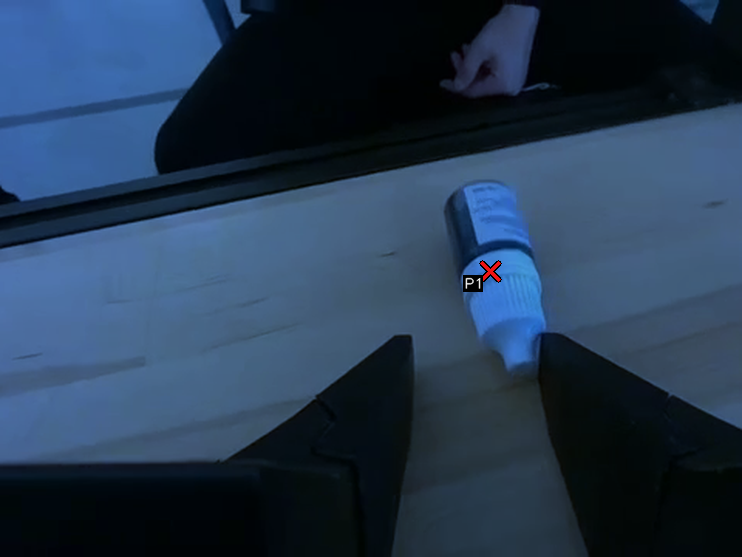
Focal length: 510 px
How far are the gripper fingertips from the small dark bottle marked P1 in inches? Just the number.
0.8
